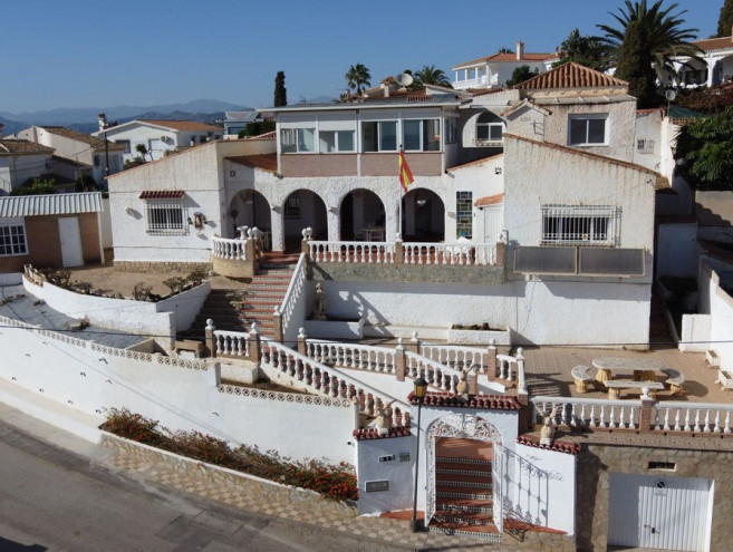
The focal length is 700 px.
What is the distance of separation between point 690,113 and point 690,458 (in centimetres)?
2872

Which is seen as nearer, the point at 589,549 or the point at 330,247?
the point at 589,549

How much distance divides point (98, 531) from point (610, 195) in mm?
16598

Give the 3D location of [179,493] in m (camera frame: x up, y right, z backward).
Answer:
(-5.57, -4.80, -17.88)

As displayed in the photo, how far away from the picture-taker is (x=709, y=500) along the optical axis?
1538 cm

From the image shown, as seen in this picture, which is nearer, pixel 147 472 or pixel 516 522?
pixel 516 522

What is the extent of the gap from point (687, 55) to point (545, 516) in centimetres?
3609

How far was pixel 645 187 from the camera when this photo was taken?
20562 mm

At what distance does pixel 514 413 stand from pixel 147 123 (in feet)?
228

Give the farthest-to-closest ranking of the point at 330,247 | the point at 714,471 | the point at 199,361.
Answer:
1. the point at 330,247
2. the point at 199,361
3. the point at 714,471

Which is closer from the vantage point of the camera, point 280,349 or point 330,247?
point 280,349

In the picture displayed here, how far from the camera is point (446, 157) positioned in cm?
2488

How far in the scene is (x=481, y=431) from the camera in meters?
15.7

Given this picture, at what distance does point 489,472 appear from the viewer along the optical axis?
16.8 m

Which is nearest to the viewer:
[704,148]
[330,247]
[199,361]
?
[199,361]

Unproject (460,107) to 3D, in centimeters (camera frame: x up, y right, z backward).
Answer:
(639, 355, -2648)

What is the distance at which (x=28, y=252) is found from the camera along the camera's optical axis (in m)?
28.9

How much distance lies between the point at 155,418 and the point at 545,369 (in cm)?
1106

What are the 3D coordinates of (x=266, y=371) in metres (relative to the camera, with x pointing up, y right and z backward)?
(-2.67, -2.80, -19.45)

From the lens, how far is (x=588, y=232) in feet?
70.1

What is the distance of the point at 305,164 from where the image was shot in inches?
1022

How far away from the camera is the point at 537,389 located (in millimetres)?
18203

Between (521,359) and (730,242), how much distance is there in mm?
14649
